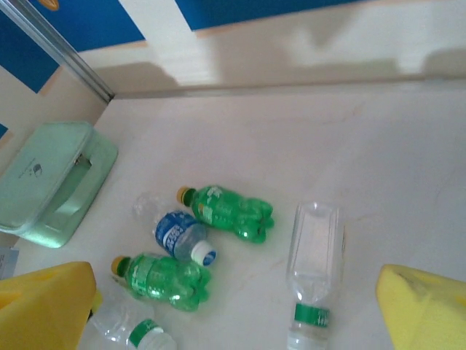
the yellow cap located at [182, 191] L/R of the gripper = Left.
the blue label located at [177, 222] horizontal side vs hand = Left.
the blue label located at [177, 222] depth value = 408 millimetres.
forward fingertip travel left to the green bottle located at [223, 209] = 259 millimetres.
gripper advance to level with the yellow cap located at [182, 191] = 327 millimetres.
